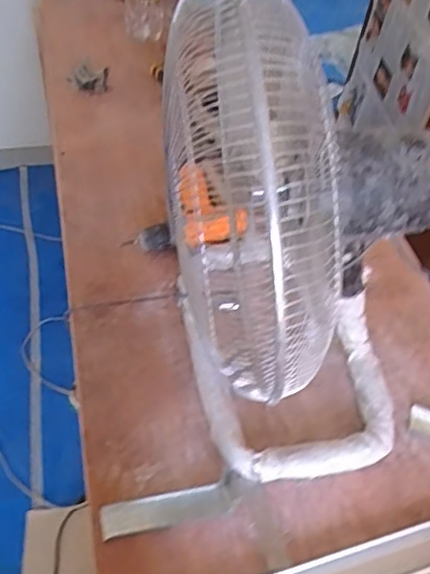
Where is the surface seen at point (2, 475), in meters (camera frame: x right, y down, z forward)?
(-0.526, 0.467, 1.439)

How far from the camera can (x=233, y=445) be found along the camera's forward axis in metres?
0.765

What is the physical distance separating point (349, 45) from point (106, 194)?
171.5cm

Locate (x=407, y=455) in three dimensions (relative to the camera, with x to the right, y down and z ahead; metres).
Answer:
(0.261, 0.229, 0.803)

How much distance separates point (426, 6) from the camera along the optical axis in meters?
1.506

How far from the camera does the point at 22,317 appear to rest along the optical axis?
5.573 feet

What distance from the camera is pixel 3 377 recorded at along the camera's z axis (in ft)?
5.235

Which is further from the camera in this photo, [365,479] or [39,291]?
[39,291]

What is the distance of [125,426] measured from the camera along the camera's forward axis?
0.795 m

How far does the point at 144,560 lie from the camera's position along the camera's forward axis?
2.284 ft

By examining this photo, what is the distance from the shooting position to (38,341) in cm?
165.9

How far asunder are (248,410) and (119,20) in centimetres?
98.2

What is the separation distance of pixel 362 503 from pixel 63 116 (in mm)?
906

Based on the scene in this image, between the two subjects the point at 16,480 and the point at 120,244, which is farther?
the point at 16,480

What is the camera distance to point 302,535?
72.7cm

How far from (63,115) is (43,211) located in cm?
77.4

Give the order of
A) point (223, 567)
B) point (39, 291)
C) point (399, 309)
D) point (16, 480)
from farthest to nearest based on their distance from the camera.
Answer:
point (39, 291) → point (16, 480) → point (399, 309) → point (223, 567)

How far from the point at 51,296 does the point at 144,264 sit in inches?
32.85

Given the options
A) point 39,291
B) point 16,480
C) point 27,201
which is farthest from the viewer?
point 27,201

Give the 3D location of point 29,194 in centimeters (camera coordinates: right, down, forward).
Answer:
(-64.7, -32.4, 198.9)

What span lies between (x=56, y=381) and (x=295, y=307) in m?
1.157

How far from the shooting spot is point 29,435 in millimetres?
1486

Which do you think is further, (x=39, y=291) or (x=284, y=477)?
(x=39, y=291)
